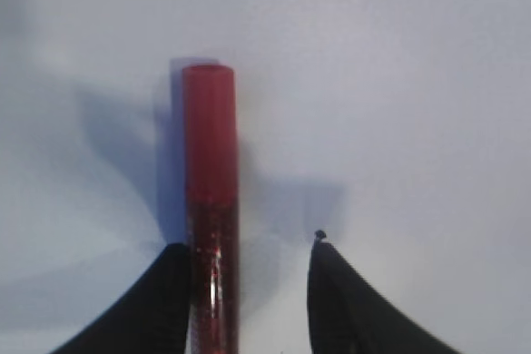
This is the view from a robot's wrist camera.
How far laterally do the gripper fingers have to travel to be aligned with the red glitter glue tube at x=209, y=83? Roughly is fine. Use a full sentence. The left-right offset of the red glitter glue tube with respect to the end effector is 1 centimeter left.
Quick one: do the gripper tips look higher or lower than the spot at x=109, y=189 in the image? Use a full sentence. In the image, the gripper tips appear lower than the spot at x=109, y=189.
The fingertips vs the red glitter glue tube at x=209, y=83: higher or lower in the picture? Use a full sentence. The fingertips are lower in the picture.
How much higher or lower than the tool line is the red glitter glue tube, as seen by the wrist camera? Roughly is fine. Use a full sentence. The up/down move of the end effector in its own frame that lines it up with the red glitter glue tube is 5 centimeters up.
